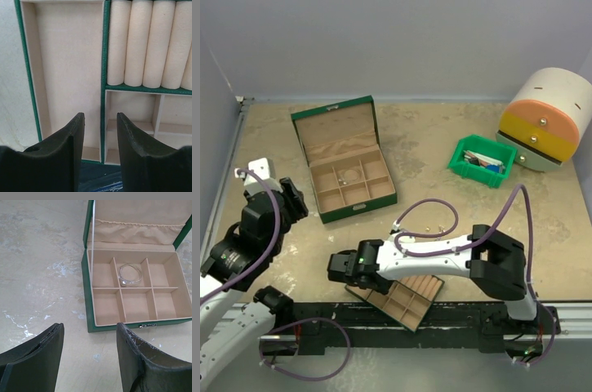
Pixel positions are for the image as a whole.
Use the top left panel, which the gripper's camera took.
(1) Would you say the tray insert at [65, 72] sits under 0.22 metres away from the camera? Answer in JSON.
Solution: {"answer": true}
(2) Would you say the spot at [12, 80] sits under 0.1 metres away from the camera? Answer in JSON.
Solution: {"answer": false}
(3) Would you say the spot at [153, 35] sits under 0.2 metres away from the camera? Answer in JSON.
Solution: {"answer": true}
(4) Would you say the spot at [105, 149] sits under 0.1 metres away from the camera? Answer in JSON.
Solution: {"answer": false}
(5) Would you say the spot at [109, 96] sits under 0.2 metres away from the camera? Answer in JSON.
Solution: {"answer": true}
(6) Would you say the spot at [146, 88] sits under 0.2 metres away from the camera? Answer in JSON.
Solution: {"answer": true}
